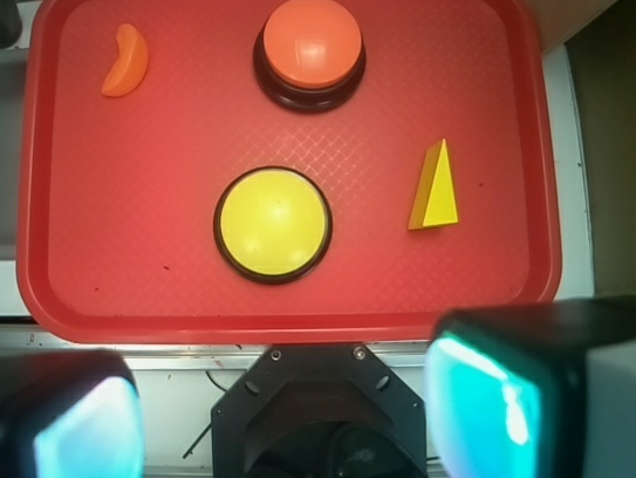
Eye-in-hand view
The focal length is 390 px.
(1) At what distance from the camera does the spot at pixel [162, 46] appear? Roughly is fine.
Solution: 315 millimetres
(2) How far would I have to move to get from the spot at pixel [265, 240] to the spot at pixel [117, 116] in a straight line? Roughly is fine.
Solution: 169 millimetres
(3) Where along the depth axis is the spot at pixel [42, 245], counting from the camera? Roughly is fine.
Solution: 292 millimetres
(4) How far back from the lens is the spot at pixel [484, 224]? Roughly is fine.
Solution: 328 millimetres
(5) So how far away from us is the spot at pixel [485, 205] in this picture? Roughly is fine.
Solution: 330 millimetres
